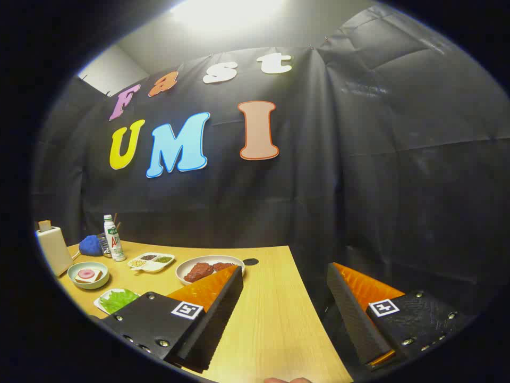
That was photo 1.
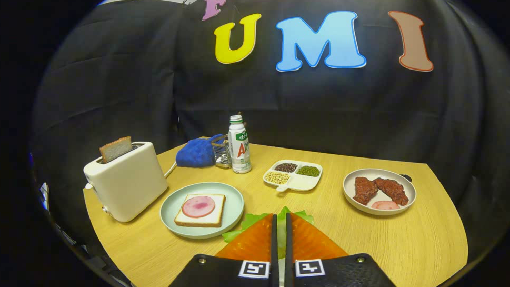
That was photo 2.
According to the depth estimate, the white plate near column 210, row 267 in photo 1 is 0.46 meters from the camera.
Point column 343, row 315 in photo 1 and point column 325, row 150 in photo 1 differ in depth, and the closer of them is point column 343, row 315 in photo 1.
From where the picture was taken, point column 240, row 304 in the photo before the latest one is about 0.30 meters away.
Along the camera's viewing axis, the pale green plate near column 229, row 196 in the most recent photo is 0.42 meters out.
